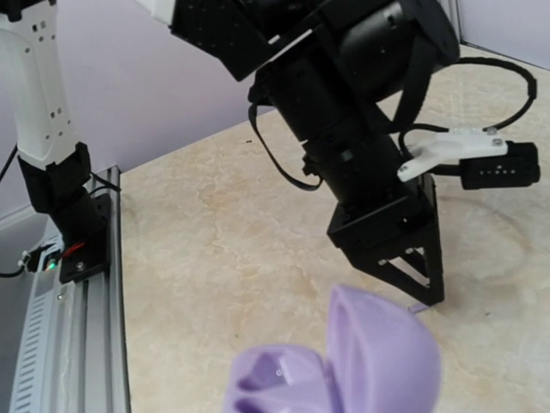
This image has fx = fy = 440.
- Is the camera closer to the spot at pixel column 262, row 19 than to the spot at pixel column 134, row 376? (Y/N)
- Y
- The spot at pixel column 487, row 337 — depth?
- Approx. 12.0 inches
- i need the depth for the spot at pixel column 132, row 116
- Approx. 30.1 inches
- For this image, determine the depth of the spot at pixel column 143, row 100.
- Approx. 29.7 inches
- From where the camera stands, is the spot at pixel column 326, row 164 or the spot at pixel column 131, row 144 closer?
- The spot at pixel column 326, row 164
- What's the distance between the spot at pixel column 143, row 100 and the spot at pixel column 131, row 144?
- Approx. 3.5 inches
